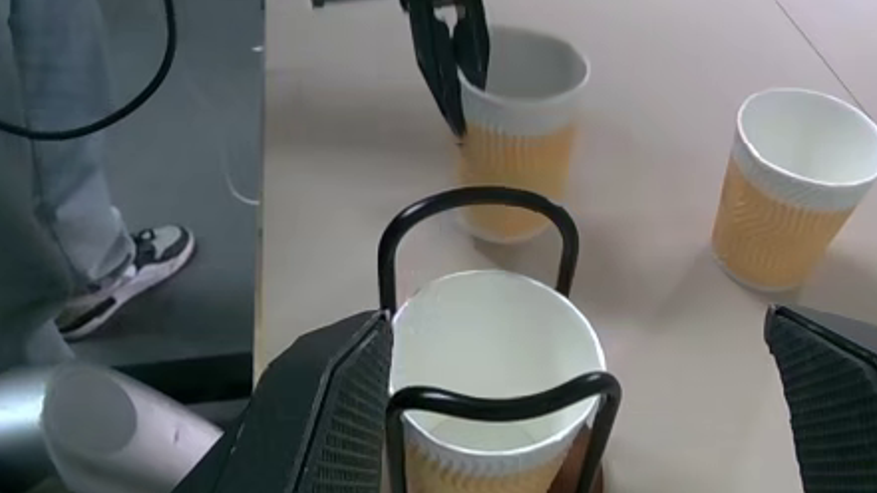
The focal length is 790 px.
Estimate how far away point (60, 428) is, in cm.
42.2
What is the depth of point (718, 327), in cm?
40.2
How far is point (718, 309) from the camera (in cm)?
41.0
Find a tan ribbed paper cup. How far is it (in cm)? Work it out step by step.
Position in the image: (808, 154)
Edges: (722, 261), (840, 101)
Apparent size = √((840 - 722)² + (261 - 101)²) = 199 px
Physical size ≈ 10.0 cm
Depth = focal length · physical size / apparent size = 790 · 10.0 / 199 = 39.7 cm
